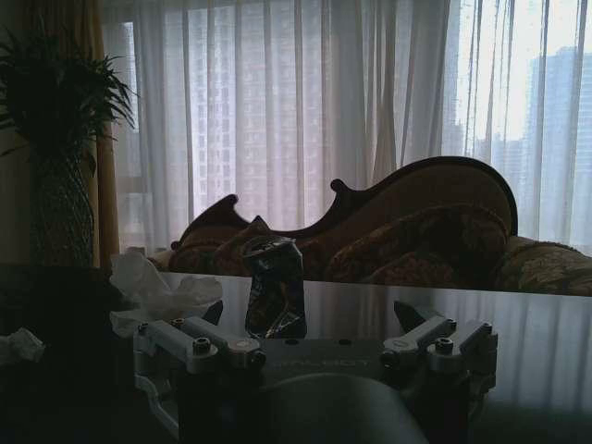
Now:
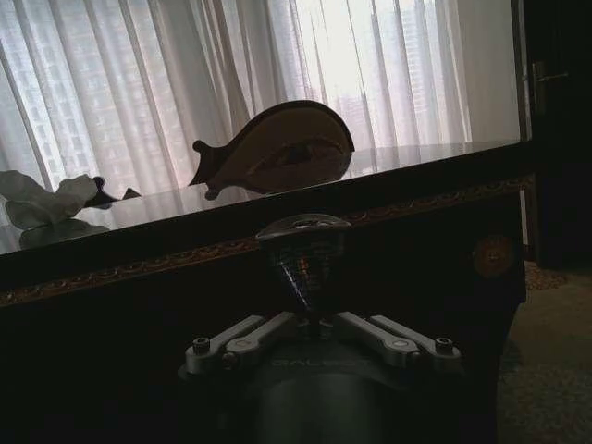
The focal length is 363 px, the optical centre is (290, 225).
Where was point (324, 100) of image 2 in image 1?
[486, 156]
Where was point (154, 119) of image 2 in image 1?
[298, 147]
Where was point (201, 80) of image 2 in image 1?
[353, 115]
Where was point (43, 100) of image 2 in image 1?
[207, 115]
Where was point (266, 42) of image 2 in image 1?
[433, 84]
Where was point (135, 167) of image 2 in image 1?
[269, 187]
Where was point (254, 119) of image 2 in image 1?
[401, 170]
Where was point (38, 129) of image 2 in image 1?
[200, 138]
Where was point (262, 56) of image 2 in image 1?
[424, 99]
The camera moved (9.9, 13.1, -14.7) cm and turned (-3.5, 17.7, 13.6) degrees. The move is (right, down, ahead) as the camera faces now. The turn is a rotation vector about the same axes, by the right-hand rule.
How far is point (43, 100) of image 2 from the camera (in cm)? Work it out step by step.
Match in image 1: (207, 115)
Lens distortion: small
Without the rotation = (207, 115) rotated by (3.5, -17.7, -13.6) degrees = (41, 114)
Disparity in y = 114 − 100 = 14 px
Pixels from centre = 114 − 225 = -111 px
Depth = (focal length × move down − pixels from centre × move ahead) / disparity = (363 × 13.1 − (-111) × (-14.7)) / 14 = (4755.3 − 1631.7) / 14 = 3123.6 / 14 = 223.1 cm
